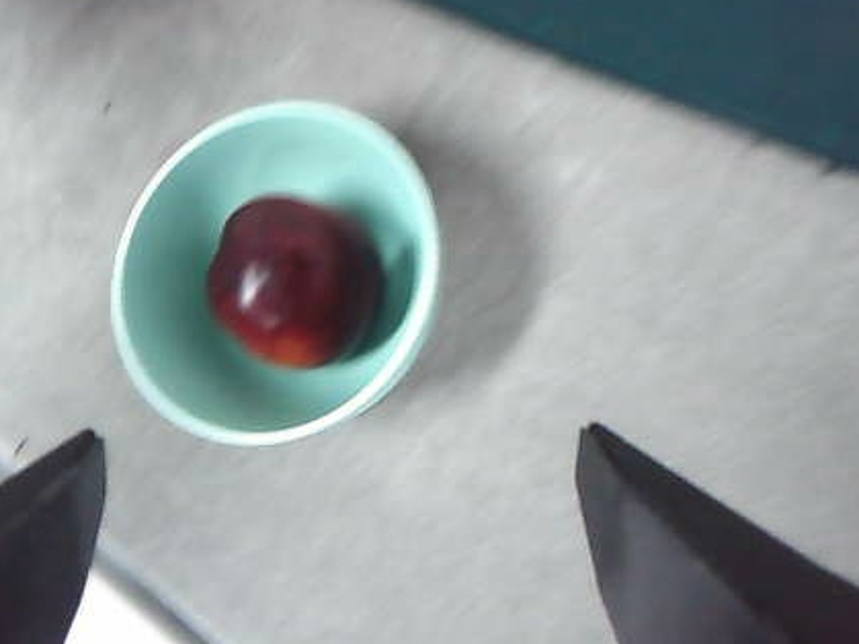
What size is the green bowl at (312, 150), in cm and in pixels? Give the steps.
Physical size ≈ 12.4 cm
Edges: (275, 103), (275, 441)
Apparent size = 441 − 103 = 338 px
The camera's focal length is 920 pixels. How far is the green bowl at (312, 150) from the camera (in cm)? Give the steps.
Distance = focal length × physical size ÷ apparent size = 920 × 12.4 ÷ 338 = 33.8 cm
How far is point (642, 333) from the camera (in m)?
0.315
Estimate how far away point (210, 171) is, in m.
0.362
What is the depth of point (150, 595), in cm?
35.0
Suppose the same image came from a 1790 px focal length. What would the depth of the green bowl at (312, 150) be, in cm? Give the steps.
Distance = focal length × physical size ÷ apparent size = 1790 × 12.4 ÷ 338 = 65.7 cm
